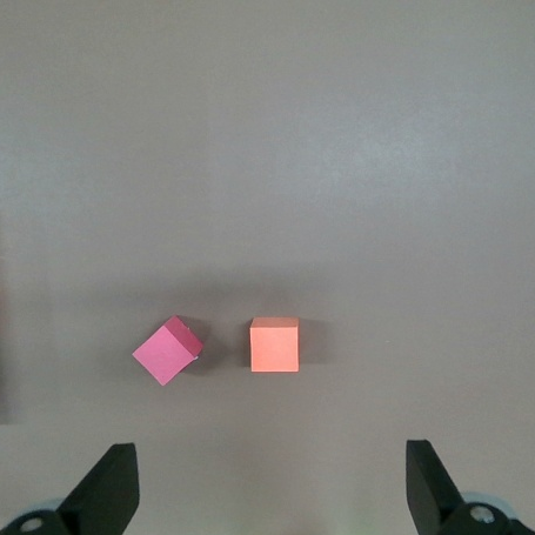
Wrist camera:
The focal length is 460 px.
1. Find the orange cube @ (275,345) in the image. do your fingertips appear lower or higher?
lower
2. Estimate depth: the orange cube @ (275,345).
587 millimeters
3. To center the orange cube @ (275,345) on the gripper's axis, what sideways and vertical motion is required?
20 millimeters left, 68 millimeters down
